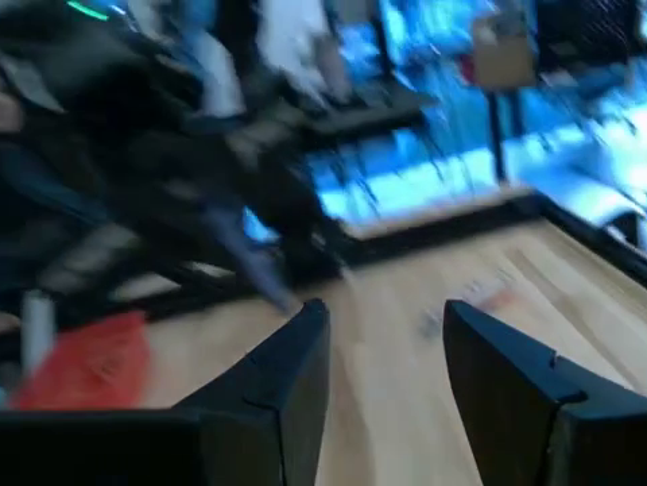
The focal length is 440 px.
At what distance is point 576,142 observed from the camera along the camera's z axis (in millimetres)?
3356

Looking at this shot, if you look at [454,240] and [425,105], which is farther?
[425,105]

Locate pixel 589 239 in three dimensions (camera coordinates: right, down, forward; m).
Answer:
(0.338, -0.004, 0.530)

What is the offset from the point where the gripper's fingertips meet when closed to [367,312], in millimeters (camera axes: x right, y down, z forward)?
(38, 68, 436)

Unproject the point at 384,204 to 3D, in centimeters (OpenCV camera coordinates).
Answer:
(45.8, -28.4, 320.8)

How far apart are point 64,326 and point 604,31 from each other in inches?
91.60

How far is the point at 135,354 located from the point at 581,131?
150.31 inches

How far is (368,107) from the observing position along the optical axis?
3.374 ft

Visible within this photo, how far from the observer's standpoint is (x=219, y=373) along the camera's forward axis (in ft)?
1.688

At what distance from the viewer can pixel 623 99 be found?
3.221 meters

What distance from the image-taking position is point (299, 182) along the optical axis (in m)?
0.592

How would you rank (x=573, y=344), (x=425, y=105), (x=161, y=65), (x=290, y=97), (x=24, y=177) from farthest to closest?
(x=425, y=105) → (x=24, y=177) → (x=573, y=344) → (x=290, y=97) → (x=161, y=65)

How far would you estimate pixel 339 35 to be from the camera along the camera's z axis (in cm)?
131.6

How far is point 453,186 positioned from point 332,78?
202.0 cm

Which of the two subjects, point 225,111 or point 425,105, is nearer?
point 225,111

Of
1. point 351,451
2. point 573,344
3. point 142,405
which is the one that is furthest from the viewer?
point 142,405

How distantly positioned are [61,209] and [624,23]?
2.340m

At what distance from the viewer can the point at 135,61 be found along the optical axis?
0.218 m

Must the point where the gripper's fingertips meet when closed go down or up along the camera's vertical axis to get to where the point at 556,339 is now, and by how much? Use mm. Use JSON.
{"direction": "down", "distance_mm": 76}

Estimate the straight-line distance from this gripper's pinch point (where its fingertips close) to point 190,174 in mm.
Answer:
161

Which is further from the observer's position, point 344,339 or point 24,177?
point 24,177

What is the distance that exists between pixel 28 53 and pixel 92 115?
0.052 metres

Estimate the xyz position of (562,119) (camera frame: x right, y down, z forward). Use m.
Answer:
(1.933, -0.997, 3.383)

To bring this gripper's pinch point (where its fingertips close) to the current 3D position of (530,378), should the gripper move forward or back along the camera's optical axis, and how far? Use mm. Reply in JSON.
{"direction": "back", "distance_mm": 44}

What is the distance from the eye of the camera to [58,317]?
646 mm

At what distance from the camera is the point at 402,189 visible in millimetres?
3334

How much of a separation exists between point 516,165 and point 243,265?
3.480 metres
